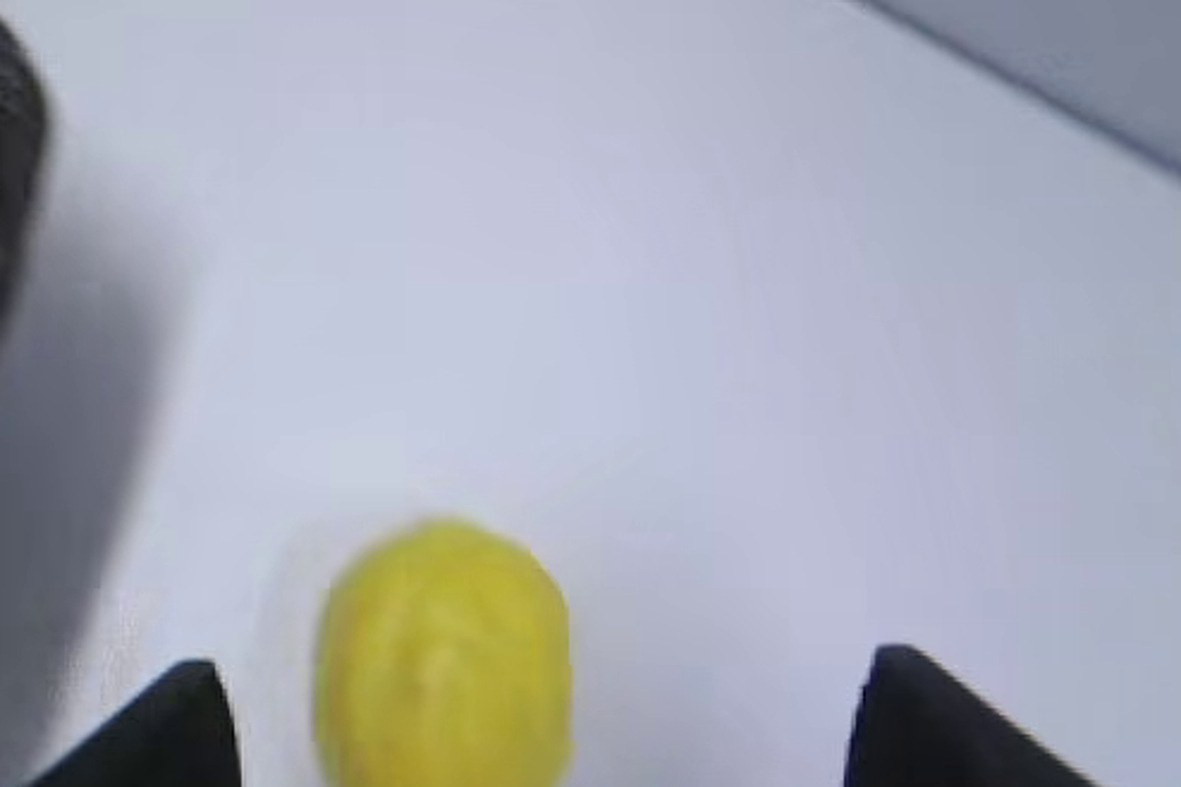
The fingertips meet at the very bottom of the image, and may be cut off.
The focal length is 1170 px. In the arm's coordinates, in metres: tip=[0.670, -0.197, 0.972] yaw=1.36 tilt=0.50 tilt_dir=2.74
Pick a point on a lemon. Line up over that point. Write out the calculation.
Lemon: pixel (443, 690)
Spot straight below the gripper: (479, 667)
Gap right in the image ≈ -0.007 m
Gap up in the image ≈ -0.004 m
Image right, in the arm's axes = (cos(yaw), sin(yaw)) = (cos(1.36), sin(1.36)) = (0.209, 0.978)
Image up, in the arm's axes = (-sin(yaw), cos(yaw)) = (-0.978, 0.209)
Move = gap right × image right + gap up × image up = -0.007 × (0.209, 0.978) + (-0.004) × (-0.978, 0.209) = (0.002, -0.008) m
Target = tip + move = (0.670, -0.197) + (0.002, -0.008) = (0.672, -0.205) m
Distance to move = √(0.002² + (-0.008)²) = 0.008 m
Lined up already (within 0.02 m)? 0.008 < 0.02, so yes
